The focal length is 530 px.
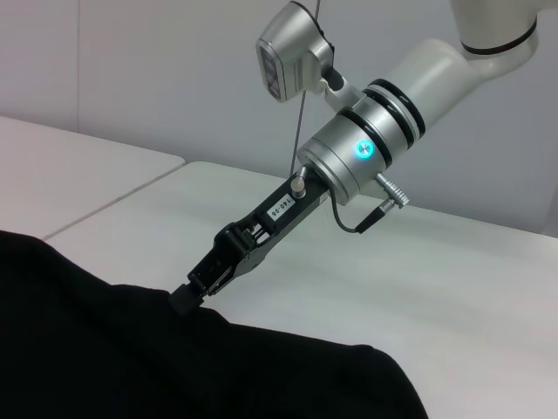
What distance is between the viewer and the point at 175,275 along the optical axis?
50.1 centimetres

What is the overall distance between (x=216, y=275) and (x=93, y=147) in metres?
0.52

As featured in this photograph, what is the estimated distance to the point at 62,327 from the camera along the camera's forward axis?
0.40 m

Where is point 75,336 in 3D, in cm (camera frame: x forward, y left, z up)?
(38.9, 14.4, -9.1)

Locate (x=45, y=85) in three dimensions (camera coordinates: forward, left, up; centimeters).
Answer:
(90.5, 38.3, 21.3)

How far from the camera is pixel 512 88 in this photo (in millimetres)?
739

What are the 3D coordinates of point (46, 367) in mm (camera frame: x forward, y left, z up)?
(357, 150, -103)

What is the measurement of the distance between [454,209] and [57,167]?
57.6cm

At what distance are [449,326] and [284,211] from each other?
0.671 feet

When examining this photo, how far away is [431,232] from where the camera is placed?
27.43 inches

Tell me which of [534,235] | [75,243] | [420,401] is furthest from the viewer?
[534,235]

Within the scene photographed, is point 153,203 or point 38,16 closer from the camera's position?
point 153,203

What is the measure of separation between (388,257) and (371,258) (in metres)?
0.02

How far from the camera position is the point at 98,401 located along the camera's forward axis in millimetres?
335

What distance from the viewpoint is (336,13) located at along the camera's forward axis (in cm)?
76.4

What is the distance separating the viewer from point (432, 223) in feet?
2.39

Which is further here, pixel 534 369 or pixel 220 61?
pixel 220 61

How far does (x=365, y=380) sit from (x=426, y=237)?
340 millimetres

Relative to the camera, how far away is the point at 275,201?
399 millimetres

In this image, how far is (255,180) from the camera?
2.618ft

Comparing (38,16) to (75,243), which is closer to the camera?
(75,243)

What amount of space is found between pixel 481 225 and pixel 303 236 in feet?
0.93

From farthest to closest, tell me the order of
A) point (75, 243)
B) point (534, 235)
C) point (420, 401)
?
1. point (534, 235)
2. point (75, 243)
3. point (420, 401)
